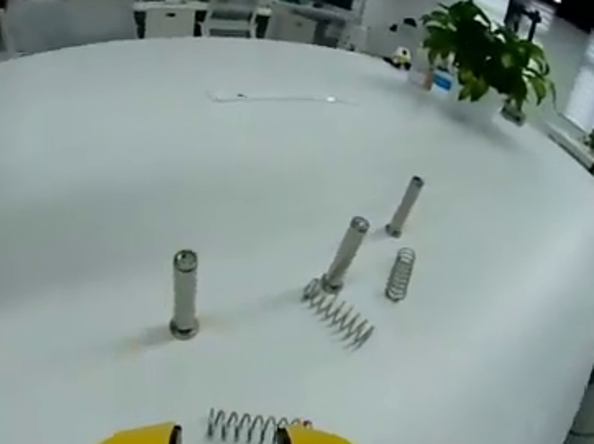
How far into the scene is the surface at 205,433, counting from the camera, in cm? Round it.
14 cm
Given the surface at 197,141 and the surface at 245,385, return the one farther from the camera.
the surface at 197,141
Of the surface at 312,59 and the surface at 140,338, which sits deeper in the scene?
the surface at 312,59
